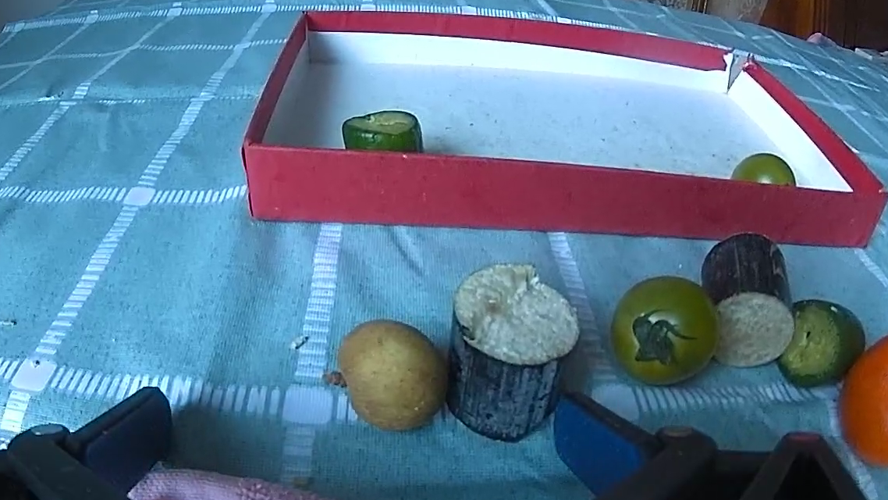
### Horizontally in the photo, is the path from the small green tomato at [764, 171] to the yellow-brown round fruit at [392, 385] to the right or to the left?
left

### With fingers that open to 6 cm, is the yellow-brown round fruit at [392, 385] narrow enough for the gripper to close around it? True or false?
true

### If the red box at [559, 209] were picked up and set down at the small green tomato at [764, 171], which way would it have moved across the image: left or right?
right

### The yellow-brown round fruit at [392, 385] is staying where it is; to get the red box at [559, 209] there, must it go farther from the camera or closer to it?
closer

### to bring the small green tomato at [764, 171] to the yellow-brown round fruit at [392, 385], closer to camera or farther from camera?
closer

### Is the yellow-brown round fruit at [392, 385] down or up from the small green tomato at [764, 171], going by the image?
down

